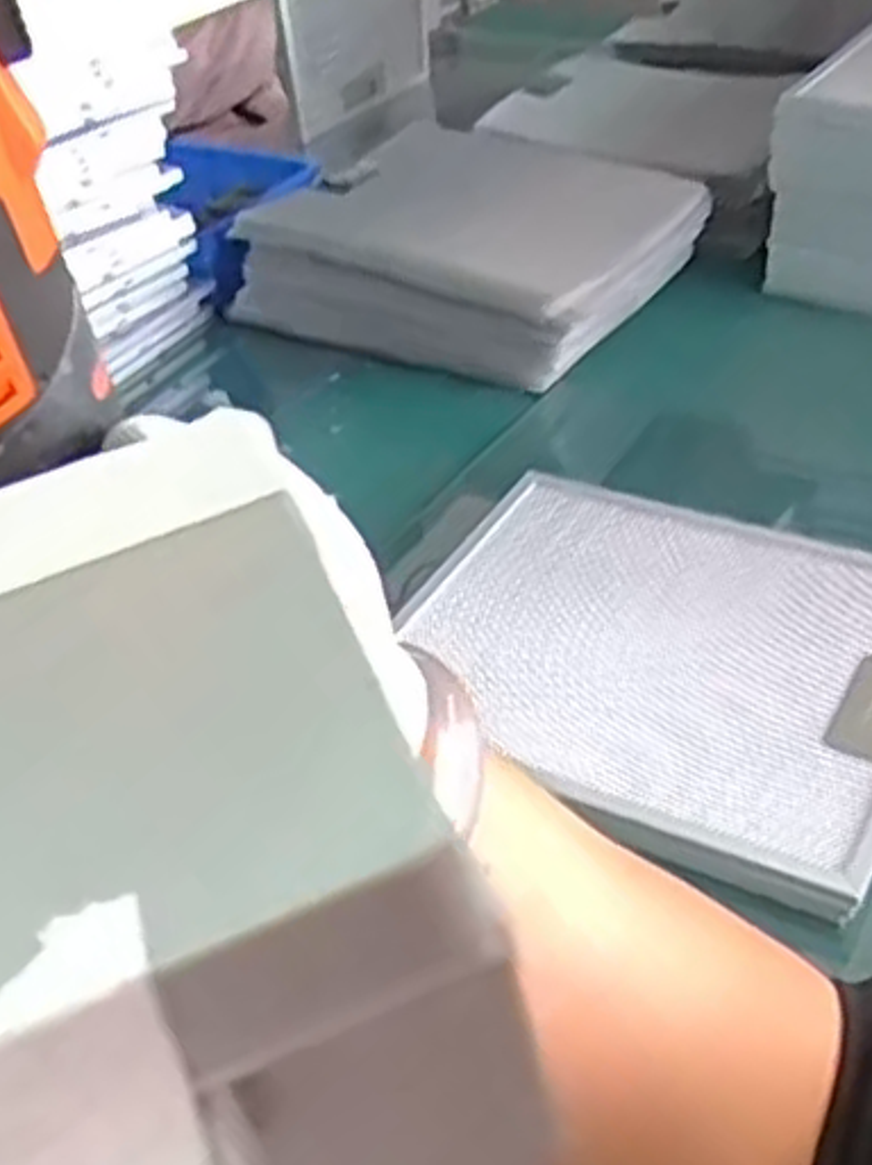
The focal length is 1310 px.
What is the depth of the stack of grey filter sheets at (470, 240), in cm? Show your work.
Edges: (257, 207), (658, 295)
Real size ~ 38.3 cm
Size in the image = sqrt((658 - 257)**2 + (295 - 207)**2) = 411 px
Depth = focal length * real size / size in the image = 1310 * 38.3 / 411 = 122.1 cm
